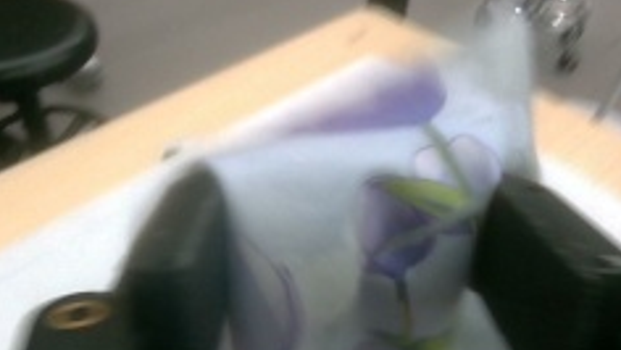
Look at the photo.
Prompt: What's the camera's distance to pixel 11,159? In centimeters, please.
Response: 128.5 centimeters from the camera.

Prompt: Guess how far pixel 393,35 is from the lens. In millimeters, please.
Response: Close to 673 millimeters.

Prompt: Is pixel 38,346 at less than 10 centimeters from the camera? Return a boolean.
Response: True

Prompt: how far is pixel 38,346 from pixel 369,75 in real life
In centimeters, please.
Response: Somewhere around 54.4 centimeters.

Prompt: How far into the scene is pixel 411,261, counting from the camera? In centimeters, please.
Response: It's 9.3 centimeters away.

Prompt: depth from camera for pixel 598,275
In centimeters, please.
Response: It's 6.9 centimeters away.

